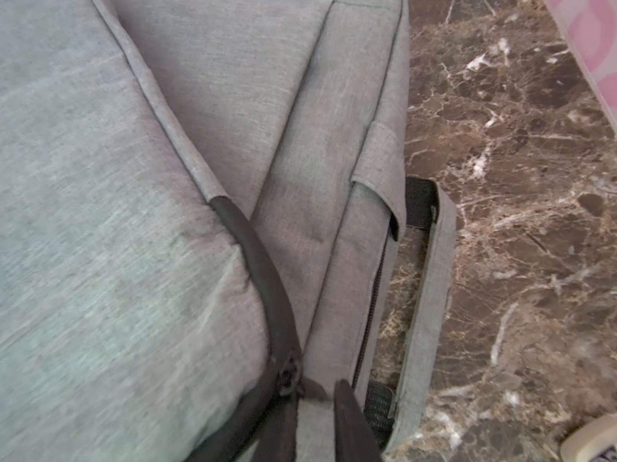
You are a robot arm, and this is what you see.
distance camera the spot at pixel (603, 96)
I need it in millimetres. 223
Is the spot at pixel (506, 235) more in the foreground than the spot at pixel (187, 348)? No
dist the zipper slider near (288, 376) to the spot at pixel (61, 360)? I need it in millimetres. 70
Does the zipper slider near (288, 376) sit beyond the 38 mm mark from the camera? Yes
